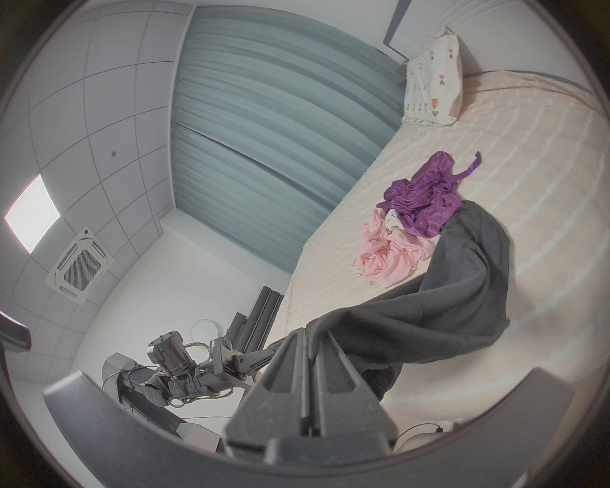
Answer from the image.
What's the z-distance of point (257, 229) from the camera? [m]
2.618 m
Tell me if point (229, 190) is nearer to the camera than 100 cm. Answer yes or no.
no
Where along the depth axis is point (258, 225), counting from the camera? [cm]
254.1 cm
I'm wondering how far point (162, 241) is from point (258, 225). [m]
2.191 m
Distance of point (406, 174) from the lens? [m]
0.620 m
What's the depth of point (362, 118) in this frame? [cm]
120.9 cm
